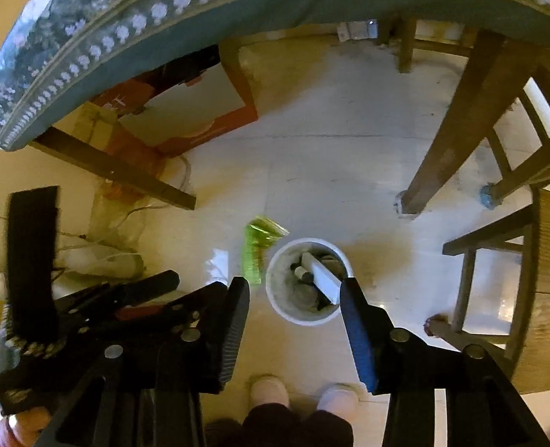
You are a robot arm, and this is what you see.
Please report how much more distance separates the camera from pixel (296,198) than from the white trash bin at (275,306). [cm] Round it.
~22 cm
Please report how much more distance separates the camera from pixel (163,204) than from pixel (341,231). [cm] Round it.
~19 cm
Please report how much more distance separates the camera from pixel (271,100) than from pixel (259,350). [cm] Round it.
~14 cm
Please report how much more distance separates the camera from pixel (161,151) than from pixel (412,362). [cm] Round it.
~79 cm
